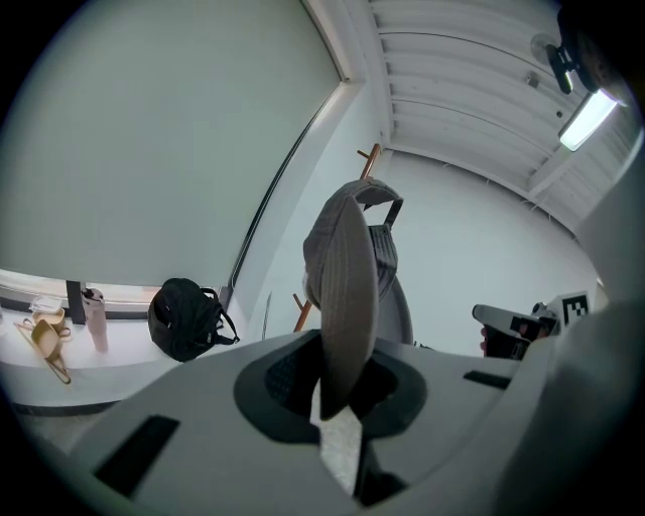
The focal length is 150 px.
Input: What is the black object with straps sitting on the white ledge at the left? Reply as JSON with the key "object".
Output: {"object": "backpack"}
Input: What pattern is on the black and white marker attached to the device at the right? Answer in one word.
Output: Checkered
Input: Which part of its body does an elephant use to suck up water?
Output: Its trunk
Input: How far is the surface at (251, 185) from the brim @ (347, 301), in centimetres? Number only.
Output: 88
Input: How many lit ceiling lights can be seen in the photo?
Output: There is one lit ceiling light.
Input: What's the distance to the surface at (403, 361) from the camera position, in centimetres? Number only.
Output: 6
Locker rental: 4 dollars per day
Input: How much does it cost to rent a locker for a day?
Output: Renting a locker costs 4 dollars per day.
Input: Is the brim @ (347, 301) more remote from the camera than the surface at (185, 301)? (yes/no)
Output: No.
